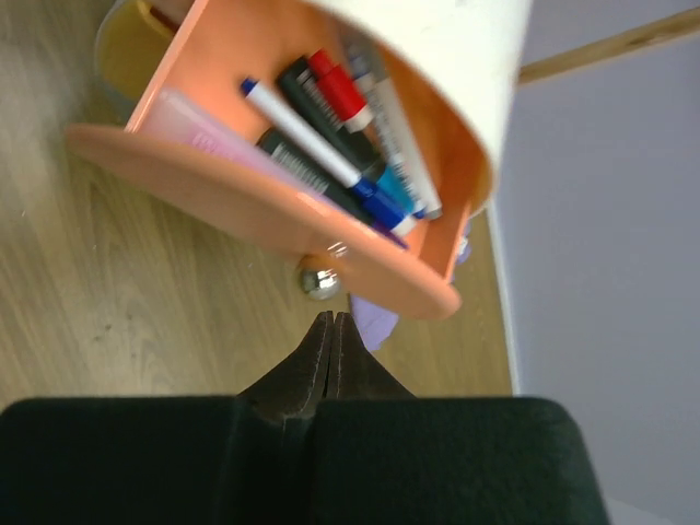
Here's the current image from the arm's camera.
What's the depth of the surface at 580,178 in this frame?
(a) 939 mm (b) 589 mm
b
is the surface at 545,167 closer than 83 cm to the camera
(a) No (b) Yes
b
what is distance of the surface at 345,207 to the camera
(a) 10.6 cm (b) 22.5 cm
b
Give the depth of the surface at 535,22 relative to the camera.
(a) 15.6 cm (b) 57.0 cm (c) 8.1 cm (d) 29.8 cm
b
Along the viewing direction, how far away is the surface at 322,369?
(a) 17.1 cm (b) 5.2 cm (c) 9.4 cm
c
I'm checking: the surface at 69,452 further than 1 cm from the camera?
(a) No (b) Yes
b
